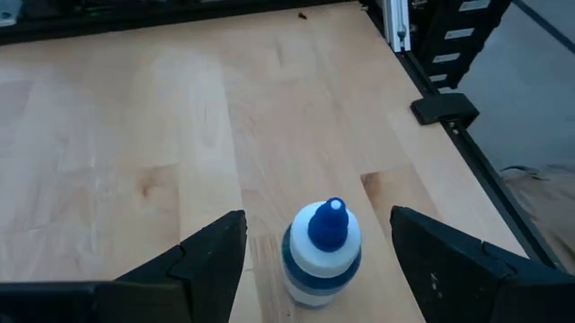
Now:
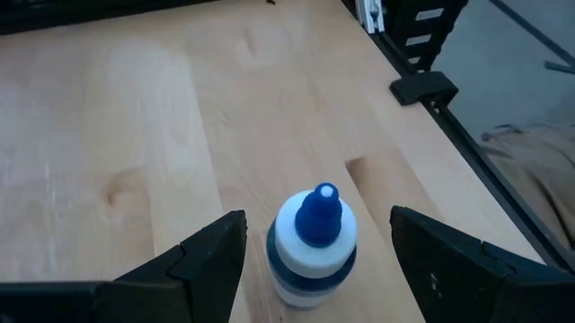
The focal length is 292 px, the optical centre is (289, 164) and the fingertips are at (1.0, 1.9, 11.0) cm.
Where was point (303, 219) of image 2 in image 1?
[315, 226]
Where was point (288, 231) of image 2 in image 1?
[302, 235]
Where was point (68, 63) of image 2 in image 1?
[117, 66]
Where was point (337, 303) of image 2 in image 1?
[343, 303]
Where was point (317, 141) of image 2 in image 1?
[336, 154]
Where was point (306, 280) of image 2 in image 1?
[316, 279]
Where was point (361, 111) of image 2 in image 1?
[380, 128]
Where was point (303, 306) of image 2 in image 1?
[311, 304]
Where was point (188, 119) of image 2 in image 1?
[218, 125]
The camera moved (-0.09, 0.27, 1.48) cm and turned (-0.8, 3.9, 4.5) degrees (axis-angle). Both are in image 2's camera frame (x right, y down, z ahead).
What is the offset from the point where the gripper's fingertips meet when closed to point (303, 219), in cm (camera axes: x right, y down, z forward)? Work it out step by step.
Same point in image 1: (315, 226)
Lens distortion: small
Without the rotation = (315, 226) rotated by (0.8, -3.9, -4.5) degrees = (300, 220)
Parallax in x = 300 - 303 = -3 px, too small to triangulate
Estimated depth ~ 8.5 cm
Right of the camera = (x - centre x) * depth / focal length = (303 - 289) * 8.5 / 292 = 0.4 cm
Down from the camera = (y - centre y) * depth / focal length = (219 - 164) * 8.5 / 292 = 1.6 cm
Offset = (right, down, depth) - fingertips = (0.4, 1.6, 8.5) - (1.0, 1.9, 11.0) = (-0.6, -0.3, -2.5) cm
Between the fingers? maybe
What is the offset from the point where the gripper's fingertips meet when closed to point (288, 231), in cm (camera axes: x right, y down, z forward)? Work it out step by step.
Same point in image 1: (302, 235)
Lens distortion: small
Without the rotation = (302, 235) rotated by (0.8, -3.9, -4.5) degrees = (287, 230)
Parallax in x = 287 - 288 = -1 px, too small to triangulate
Estimated depth ~ 9.2 cm
Right of the camera = (x - centre x) * depth / focal length = (288 - 289) * 9.2 / 292 = 0.0 cm
Down from the camera = (y - centre y) * depth / focal length = (231 - 164) * 9.2 / 292 = 2.1 cm
Offset = (right, down, depth) - fingertips = (0.0, 2.1, 9.2) - (1.0, 1.9, 11.0) = (-1.0, 0.2, -1.8) cm
Between the fingers? yes
